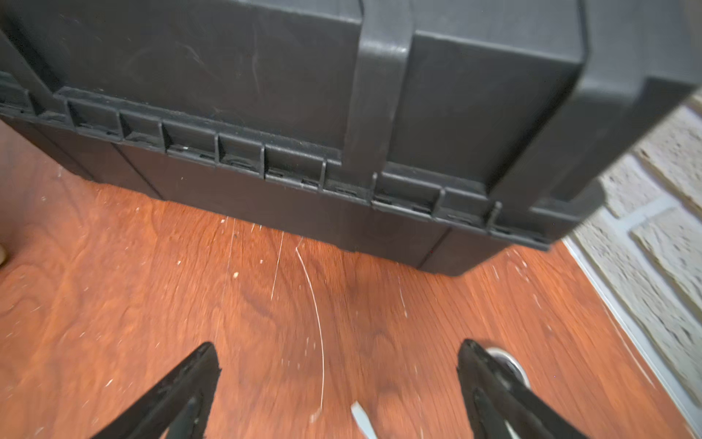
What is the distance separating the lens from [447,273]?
204mm

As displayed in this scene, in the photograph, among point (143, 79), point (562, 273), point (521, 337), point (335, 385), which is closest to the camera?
point (143, 79)

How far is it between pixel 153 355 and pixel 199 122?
152mm

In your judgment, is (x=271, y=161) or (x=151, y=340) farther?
(x=151, y=340)

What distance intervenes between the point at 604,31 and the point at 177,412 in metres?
0.170

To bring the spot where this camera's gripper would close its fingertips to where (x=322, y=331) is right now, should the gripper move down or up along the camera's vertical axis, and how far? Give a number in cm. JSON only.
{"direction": "down", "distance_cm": 3.0}

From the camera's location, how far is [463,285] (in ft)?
0.713

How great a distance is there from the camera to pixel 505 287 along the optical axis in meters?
0.222

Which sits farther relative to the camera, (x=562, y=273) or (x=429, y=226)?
(x=562, y=273)

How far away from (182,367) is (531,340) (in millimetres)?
245

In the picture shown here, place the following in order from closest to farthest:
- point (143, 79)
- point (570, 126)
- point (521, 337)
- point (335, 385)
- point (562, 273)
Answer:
point (570, 126)
point (143, 79)
point (335, 385)
point (521, 337)
point (562, 273)

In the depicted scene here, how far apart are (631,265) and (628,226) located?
30mm

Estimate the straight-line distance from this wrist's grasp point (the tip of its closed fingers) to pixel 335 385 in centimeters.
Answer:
9.5

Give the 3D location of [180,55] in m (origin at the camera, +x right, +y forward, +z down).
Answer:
(-0.072, 0.110, -0.068)

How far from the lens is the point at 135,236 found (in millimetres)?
212

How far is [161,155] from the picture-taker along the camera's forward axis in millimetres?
155

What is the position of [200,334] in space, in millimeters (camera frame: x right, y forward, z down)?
(-103, 179, 79)

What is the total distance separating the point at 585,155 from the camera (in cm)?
9.5

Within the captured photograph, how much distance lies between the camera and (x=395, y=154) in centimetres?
11.7

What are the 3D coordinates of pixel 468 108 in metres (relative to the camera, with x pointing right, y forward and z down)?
(0.048, 0.094, -0.039)

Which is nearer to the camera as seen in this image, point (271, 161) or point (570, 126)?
point (570, 126)

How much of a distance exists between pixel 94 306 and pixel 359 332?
199 millimetres

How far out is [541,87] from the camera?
0.083 metres

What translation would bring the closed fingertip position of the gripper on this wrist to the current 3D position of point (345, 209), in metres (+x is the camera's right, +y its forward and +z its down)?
(0.001, 0.059, -0.055)

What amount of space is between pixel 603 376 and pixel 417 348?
153 millimetres

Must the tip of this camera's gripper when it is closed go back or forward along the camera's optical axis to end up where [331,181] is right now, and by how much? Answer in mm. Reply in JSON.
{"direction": "forward", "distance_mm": 39}

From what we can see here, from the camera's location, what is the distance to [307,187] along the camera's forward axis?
138mm
